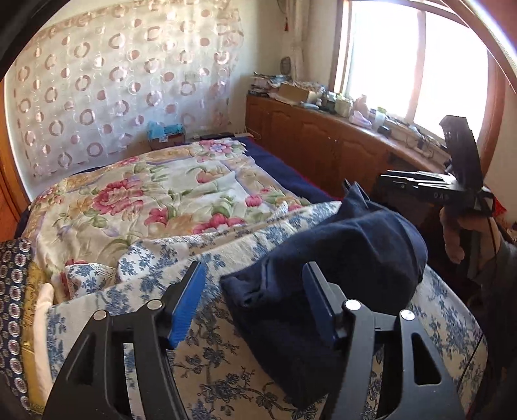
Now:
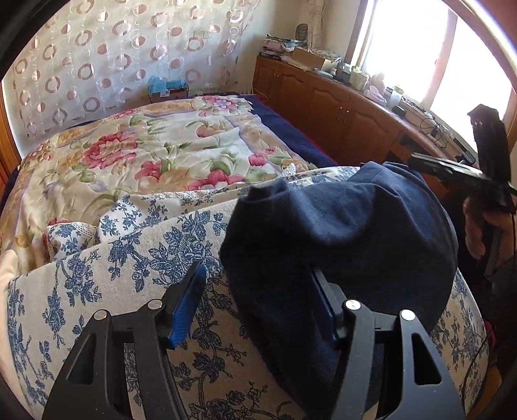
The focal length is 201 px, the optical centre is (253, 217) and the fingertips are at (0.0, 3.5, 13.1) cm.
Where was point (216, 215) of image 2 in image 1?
[216, 256]
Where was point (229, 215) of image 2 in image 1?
[226, 256]
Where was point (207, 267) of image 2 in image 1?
[211, 292]
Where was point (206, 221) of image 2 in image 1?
[208, 260]
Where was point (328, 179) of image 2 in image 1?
[303, 219]
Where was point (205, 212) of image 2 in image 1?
[208, 254]
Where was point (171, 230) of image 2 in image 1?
[184, 268]
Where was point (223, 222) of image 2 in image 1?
[220, 261]
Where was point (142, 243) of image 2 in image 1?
[164, 278]
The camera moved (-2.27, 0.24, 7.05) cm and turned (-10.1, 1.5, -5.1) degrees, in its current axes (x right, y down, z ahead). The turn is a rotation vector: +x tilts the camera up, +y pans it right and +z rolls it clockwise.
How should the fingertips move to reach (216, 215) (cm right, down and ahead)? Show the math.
In image 1: (216, 256)
Lens distortion: small
Corrected for the turn = (216, 256) rotated by (10.1, -1.5, 5.1) degrees = (209, 217)
Disparity in x = 209 - 216 = -7 px, too small to triangulate
Depth ≈ 17.6 cm
Right of the camera = (x - centre x) · depth / focal length = (216 - 253) · 17.6 / 201 = -3.2 cm
Down from the camera = (y - centre y) · depth / focal length = (215 - 217) · 17.6 / 201 = -0.2 cm
From the fingertips = (right, down, depth) - fingertips = (-3.2, -0.2, 17.6) - (0.0, 3.5, 13.1) = (-3.2, -3.7, 4.5) cm
If I closed now, would that point be between the fingertips? no
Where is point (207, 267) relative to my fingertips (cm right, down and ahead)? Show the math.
In image 1: (211, 292)
Lens distortion: too large to triangulate
Depth ≈ 14.4 cm
Right of the camera ≈ -3.4 cm
Down from the camera ≈ 3.8 cm
From the fingertips = (right, down, depth) - fingertips = (-3.4, 3.8, 14.4) - (0.0, 3.5, 13.1) = (-3.4, 0.3, 1.3) cm
If I closed now, would that point be between the fingertips? maybe
